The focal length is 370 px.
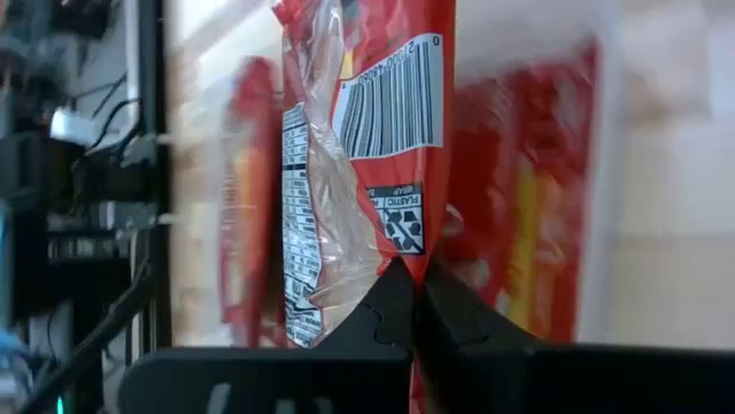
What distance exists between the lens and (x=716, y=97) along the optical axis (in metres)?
0.14

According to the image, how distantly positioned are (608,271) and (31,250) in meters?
0.87

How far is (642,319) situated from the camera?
149mm

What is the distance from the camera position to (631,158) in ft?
0.51

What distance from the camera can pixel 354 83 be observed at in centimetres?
12.1

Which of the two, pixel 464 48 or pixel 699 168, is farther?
pixel 464 48

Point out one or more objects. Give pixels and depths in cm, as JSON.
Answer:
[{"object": "popcorn bag", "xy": [368, 150], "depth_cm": 11.3}]

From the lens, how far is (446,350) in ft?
0.22

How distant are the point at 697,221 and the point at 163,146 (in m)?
0.54

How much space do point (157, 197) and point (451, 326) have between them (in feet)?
1.67

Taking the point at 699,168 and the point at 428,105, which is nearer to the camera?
the point at 428,105

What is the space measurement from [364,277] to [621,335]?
0.374 feet

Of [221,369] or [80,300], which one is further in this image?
[80,300]

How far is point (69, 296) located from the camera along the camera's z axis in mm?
696

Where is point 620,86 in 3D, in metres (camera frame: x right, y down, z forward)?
(0.110, -0.053, 0.161)

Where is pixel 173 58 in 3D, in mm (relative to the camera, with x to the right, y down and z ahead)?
(-270, -208, 511)

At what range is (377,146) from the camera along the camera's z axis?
0.11 metres

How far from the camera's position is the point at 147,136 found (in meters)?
0.49
